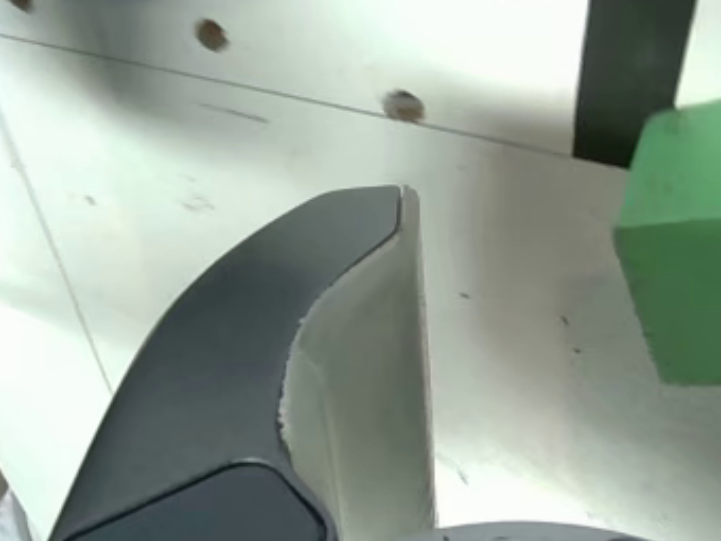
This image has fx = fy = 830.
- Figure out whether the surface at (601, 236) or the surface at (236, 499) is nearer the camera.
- It looks like the surface at (236, 499) is nearer.
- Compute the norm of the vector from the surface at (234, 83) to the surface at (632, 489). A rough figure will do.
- 7 inches
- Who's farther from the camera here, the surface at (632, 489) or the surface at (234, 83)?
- Probably the surface at (632, 489).
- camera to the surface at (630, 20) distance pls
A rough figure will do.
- It's 6 inches away.
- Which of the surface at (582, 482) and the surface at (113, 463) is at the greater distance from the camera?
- The more distant is the surface at (582, 482).
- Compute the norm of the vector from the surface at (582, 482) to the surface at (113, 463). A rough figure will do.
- The distance is about 8 inches.
